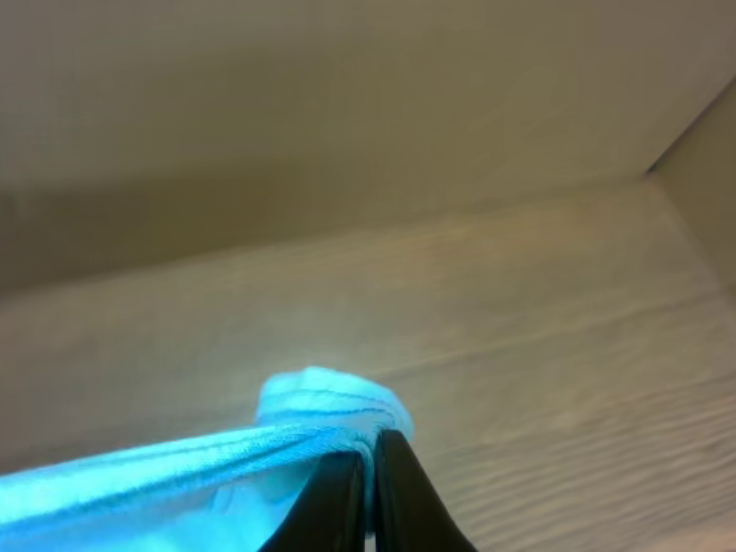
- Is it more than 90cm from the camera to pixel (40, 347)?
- no
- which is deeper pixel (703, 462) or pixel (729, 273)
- pixel (729, 273)
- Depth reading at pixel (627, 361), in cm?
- 49.6cm
